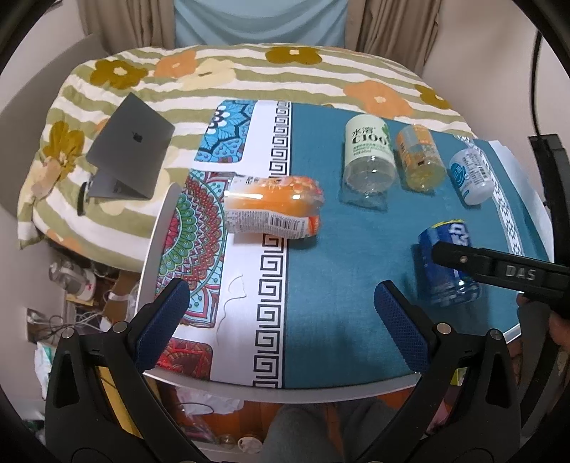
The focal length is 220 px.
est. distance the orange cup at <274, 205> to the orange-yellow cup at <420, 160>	19.3 centimetres
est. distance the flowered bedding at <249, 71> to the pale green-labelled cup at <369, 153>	76.6 centimetres
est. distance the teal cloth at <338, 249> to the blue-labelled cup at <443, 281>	11.7 centimetres
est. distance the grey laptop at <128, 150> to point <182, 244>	41.1 centimetres
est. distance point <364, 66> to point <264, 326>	112.1 centimetres
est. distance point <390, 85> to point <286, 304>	100.2 centimetres
